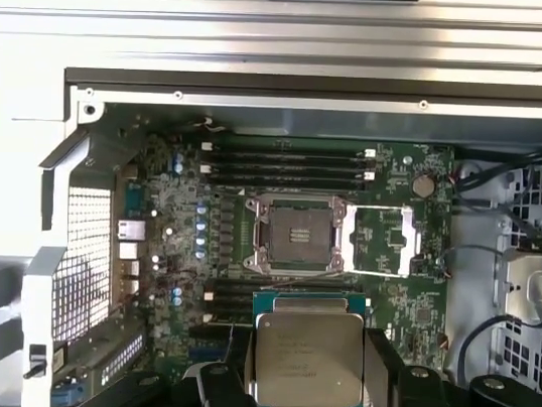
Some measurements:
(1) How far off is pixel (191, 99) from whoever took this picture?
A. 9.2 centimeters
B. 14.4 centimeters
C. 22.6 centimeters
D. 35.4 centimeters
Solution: C. 22.6 centimeters
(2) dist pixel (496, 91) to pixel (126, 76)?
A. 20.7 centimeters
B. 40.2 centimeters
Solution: A. 20.7 centimeters
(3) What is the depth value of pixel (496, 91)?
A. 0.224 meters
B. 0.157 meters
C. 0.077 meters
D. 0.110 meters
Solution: A. 0.224 meters
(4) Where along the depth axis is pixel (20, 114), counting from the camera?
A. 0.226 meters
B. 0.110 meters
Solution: A. 0.226 meters
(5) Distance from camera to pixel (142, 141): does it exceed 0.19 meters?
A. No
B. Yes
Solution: B. Yes
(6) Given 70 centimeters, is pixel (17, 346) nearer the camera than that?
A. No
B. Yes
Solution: B. Yes
